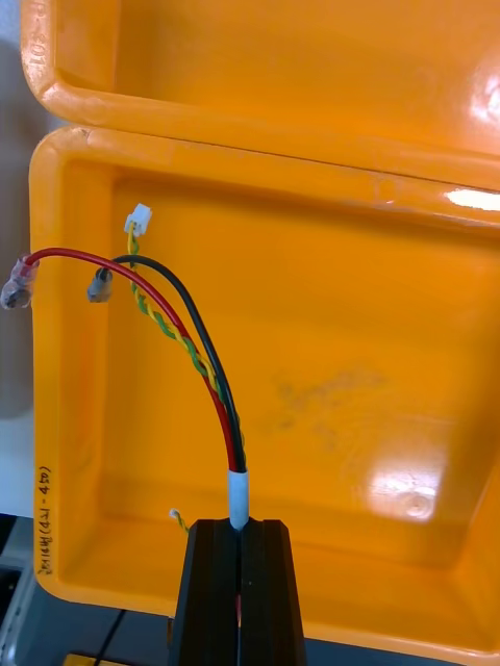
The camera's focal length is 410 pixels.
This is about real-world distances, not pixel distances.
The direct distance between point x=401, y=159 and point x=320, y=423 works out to 18.8 centimeters.
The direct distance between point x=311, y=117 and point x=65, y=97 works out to 13.6 centimeters.
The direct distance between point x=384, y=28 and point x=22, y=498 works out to 42.3 centimeters.
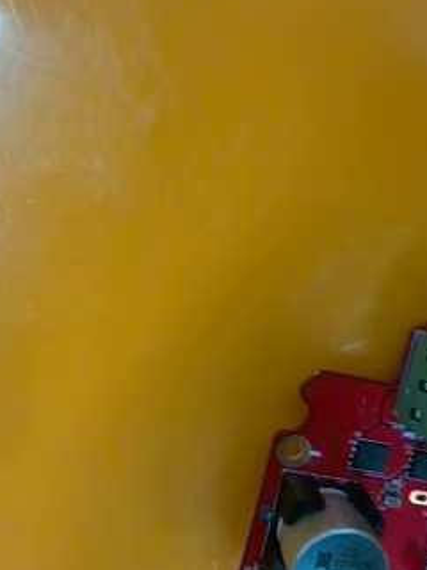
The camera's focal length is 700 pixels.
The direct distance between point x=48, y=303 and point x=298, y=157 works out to 4.7 centimeters.
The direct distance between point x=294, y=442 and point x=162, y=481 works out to 2.7 centimeters.
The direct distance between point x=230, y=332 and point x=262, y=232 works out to 1.8 centimeters.
